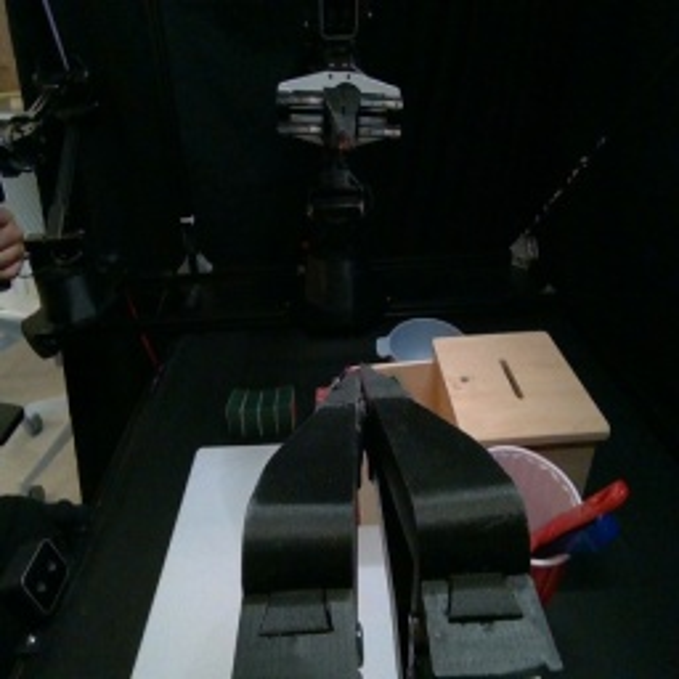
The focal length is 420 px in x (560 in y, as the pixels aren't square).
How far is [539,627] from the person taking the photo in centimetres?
6.6

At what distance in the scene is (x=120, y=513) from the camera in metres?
0.485

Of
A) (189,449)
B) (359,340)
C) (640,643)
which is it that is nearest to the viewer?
(640,643)

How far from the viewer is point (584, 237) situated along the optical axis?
2.530 feet

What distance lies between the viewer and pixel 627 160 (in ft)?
2.160

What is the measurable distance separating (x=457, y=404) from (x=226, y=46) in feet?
2.372

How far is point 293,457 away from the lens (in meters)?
0.089

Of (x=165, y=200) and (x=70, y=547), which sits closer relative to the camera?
(x=70, y=547)

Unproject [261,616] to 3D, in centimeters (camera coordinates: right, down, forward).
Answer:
(-1.3, 3.4, 6.9)

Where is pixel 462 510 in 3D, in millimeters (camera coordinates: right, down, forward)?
(22, 22, 72)

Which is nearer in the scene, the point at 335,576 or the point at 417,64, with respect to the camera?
the point at 335,576

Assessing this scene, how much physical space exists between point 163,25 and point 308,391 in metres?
0.625

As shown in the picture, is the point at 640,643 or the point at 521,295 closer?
the point at 640,643

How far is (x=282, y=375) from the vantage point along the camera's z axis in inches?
27.41

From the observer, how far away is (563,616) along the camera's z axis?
1.228 ft

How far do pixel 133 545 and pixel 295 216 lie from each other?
2.050ft

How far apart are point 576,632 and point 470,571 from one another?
384 mm

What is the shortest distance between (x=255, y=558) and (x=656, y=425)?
0.664 metres

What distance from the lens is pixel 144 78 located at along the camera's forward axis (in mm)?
839

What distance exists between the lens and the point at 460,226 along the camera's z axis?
965 millimetres

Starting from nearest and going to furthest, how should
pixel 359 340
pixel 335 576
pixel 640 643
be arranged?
pixel 335 576 → pixel 640 643 → pixel 359 340

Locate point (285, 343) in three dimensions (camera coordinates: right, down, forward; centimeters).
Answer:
(-10.0, 0.4, 78.2)
